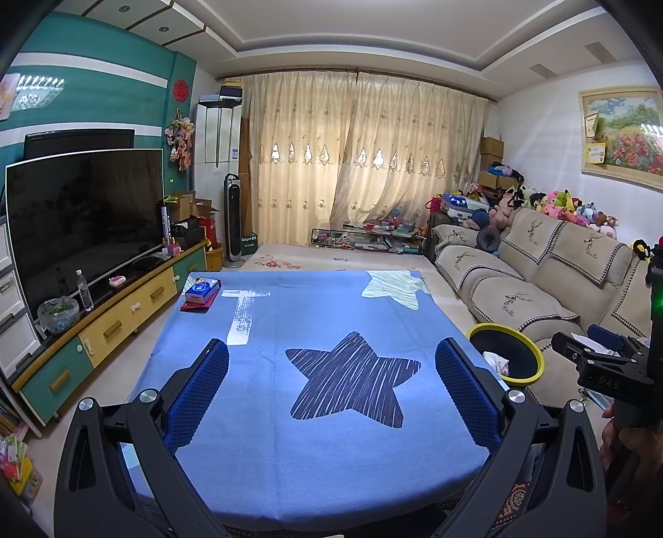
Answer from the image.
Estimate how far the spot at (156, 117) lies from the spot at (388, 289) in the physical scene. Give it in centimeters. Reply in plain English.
The straight-line distance between the spot at (388, 289) and the spot at (156, 117) is 254.0 centimeters.
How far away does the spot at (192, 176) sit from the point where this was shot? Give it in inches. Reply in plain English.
The depth of the spot at (192, 176) is 90.6 inches.
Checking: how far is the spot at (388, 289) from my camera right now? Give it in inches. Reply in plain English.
The spot at (388, 289) lies at roughly 25.5 inches from the camera.
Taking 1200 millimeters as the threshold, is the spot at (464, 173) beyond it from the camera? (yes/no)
yes
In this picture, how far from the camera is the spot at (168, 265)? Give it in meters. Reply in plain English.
The spot at (168, 265) lies at roughly 1.647 meters from the camera.
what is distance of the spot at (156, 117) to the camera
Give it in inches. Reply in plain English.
The range from the camera to the spot at (156, 117) is 64.9 inches.
